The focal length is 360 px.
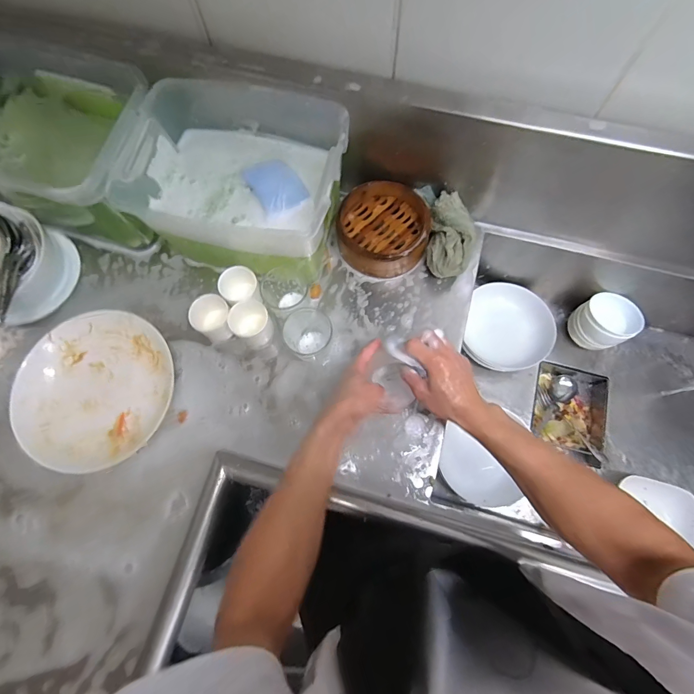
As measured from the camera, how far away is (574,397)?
0.855m

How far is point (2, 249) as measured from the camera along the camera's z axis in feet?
2.057

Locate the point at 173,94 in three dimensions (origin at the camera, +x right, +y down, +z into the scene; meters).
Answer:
(-0.274, -0.399, 0.569)

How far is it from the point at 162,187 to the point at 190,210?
0.070 meters

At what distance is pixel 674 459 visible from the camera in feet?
2.437

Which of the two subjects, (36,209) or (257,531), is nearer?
(257,531)

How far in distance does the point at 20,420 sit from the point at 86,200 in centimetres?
36.7

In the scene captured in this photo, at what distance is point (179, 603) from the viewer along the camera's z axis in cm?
48.0

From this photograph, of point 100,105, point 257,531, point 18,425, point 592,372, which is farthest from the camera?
point 592,372

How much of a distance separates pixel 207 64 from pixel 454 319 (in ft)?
1.870

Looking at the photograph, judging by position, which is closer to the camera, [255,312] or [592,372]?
[255,312]

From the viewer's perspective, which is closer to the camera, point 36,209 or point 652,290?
point 36,209

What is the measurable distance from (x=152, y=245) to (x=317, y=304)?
34.2 centimetres

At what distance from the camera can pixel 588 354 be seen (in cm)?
82.4

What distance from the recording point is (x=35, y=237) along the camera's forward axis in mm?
643

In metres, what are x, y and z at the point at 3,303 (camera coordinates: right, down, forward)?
(-0.551, -0.069, 0.577)

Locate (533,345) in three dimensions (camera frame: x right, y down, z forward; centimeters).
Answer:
(39.5, -0.4, 76.4)

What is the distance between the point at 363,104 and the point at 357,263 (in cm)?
24.0

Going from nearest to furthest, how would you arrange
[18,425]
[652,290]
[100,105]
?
[18,425] < [100,105] < [652,290]

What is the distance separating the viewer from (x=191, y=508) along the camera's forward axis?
55.9 cm

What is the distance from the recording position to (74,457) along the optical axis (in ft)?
1.908

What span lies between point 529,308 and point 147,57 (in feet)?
2.698

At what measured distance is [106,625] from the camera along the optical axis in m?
0.522
